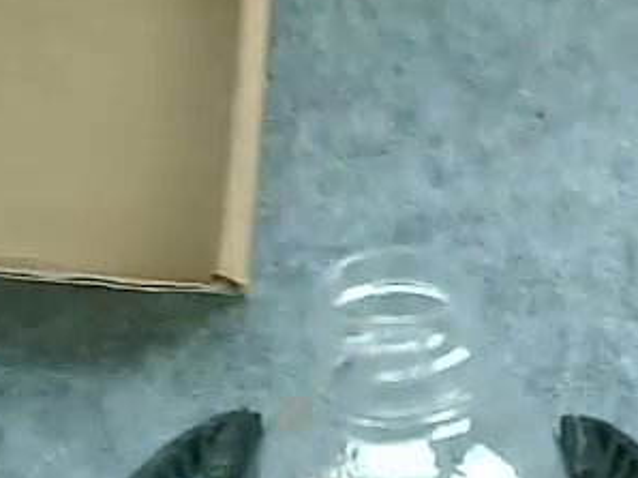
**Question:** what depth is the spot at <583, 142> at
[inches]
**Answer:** 10.3 in

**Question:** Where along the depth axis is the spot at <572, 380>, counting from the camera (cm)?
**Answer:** 25.4 cm

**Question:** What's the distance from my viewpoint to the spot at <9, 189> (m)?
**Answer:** 0.258 m

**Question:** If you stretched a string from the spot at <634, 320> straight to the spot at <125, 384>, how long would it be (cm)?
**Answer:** 13.6 cm

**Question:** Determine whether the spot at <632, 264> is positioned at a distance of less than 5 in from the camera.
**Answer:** No

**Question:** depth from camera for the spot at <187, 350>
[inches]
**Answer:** 10.1 in

